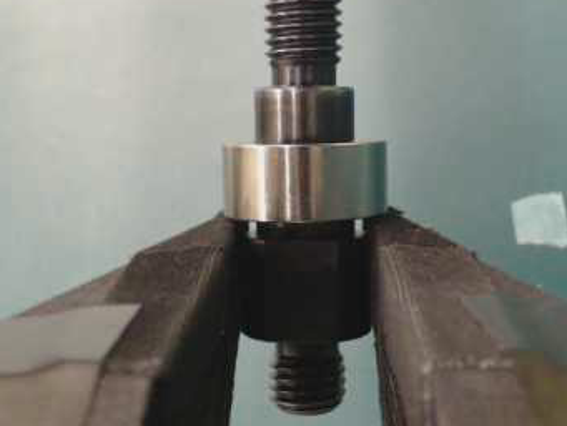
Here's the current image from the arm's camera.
1. i need the depth for point x=499, y=233
[mm]
225 millimeters.
2. Give the depth of point x=281, y=257 relative to the camera. [mm]
150 millimeters.
3. what is distance of point x=280, y=64 to the camera
[mm]
154 millimeters.
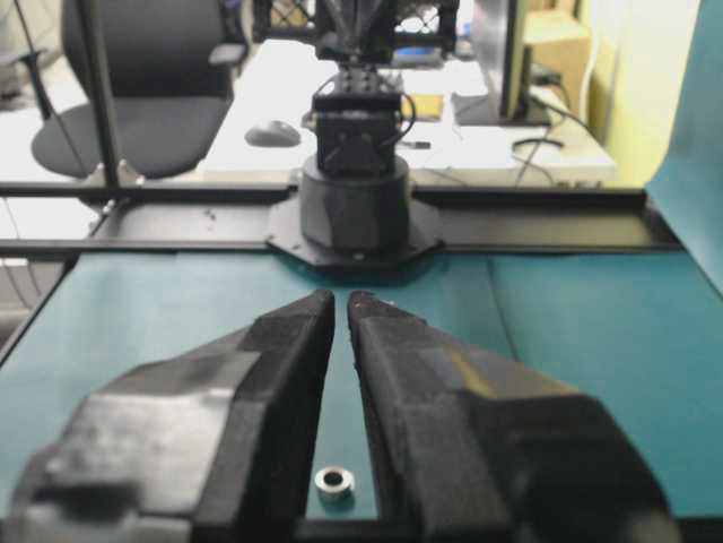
4. i need the depth for point x=460, y=117
[mm]
1243 millimeters.
5. Give the depth of point x=199, y=106 relative to the camera. [mm]
1959 millimeters.
6. what is distance of point x=603, y=201 to the camera
[mm]
887 millimeters.
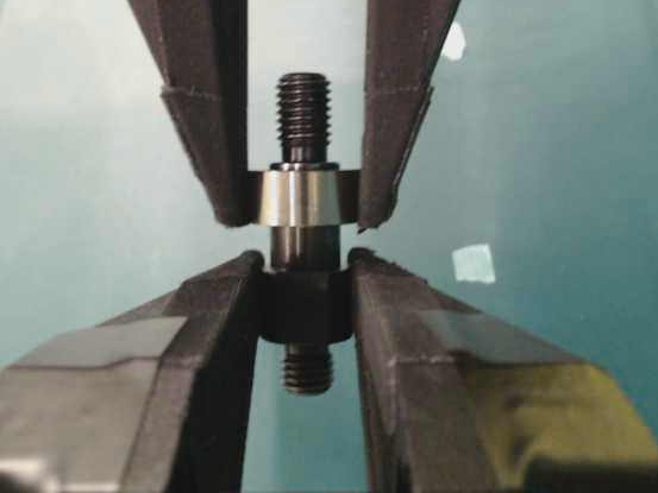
7. i need the depth for point x=405, y=71
[mm]
115 millimeters.
8. Give the depth of point x=57, y=177 relative to the camera. [mm]
266 millimeters.
9. what is distance of point x=33, y=214 to the camera
[mm]
261 millimeters.
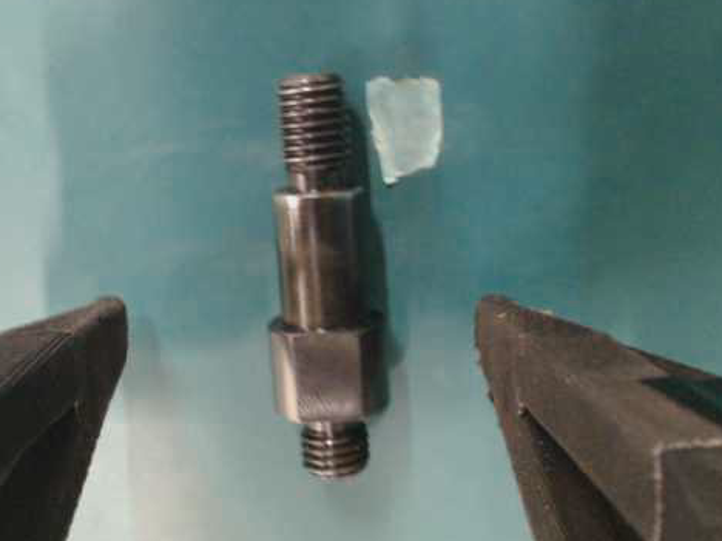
10. i need the depth for point x=93, y=16
[mm]
159 millimeters.
11. Give the depth of point x=469, y=498 relative to the camera. [mm]
180 millimeters.
12. what is distance of point x=502, y=3 to the camera
[mm]
160 millimeters.
